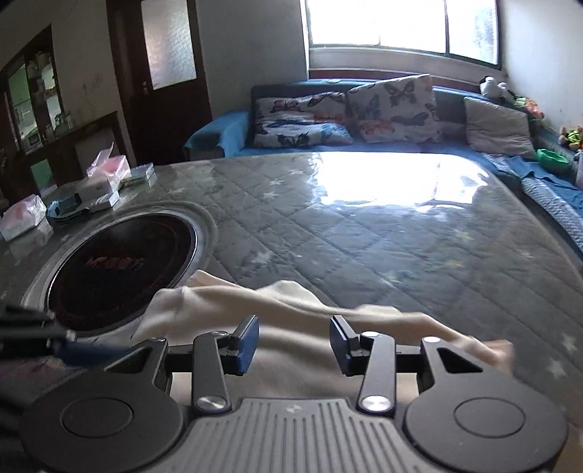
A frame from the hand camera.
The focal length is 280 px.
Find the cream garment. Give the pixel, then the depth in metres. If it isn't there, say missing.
(233, 305), 0.21 metres
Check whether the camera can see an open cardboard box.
no
